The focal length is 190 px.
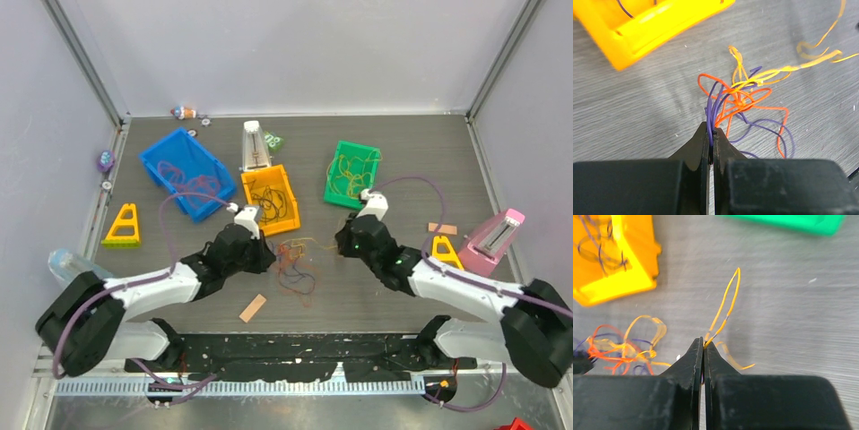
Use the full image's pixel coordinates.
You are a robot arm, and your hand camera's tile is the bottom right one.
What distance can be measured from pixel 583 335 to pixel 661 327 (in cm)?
14.6

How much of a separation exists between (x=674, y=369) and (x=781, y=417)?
2.52 inches

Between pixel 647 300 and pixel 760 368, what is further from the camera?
pixel 647 300

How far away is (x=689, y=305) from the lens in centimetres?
24.1

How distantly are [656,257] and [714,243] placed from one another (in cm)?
8.0

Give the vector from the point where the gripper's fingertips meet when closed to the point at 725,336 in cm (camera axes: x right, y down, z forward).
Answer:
(2.1, -0.2, 7.4)

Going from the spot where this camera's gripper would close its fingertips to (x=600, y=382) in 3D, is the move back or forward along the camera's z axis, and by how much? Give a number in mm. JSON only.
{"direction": "back", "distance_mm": 116}

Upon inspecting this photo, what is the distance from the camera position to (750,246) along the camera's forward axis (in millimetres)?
222

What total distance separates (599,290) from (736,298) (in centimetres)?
17.5

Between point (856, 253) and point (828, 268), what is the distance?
2.6cm

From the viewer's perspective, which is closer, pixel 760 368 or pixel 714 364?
pixel 714 364

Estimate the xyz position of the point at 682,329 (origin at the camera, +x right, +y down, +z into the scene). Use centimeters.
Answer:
(-4.3, 0.9, 24.1)

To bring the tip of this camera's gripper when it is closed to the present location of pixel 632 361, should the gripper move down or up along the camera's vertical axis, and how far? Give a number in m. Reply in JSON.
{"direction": "down", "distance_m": 0.037}

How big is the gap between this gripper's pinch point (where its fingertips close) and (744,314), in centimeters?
8.5

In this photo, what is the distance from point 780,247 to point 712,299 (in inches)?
3.66

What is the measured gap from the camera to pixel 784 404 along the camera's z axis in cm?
3.2

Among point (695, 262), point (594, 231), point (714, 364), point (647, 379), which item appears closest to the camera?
point (647, 379)

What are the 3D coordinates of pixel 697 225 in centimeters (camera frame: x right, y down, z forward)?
(-2.3, -12.3, 24.5)

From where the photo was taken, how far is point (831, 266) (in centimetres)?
19.5

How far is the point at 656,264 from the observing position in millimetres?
245

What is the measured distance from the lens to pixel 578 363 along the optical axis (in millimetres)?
208

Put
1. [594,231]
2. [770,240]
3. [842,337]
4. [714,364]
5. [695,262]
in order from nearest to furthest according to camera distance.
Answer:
[714,364] → [842,337] → [770,240] → [695,262] → [594,231]

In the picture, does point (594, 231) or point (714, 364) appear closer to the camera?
point (714, 364)

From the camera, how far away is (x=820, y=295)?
19.6 cm

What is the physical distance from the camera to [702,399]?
0.384 ft

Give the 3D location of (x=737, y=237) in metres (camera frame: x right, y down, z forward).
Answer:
(0.025, -0.099, 0.227)

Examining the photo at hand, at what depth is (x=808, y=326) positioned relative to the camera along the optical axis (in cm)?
19.8
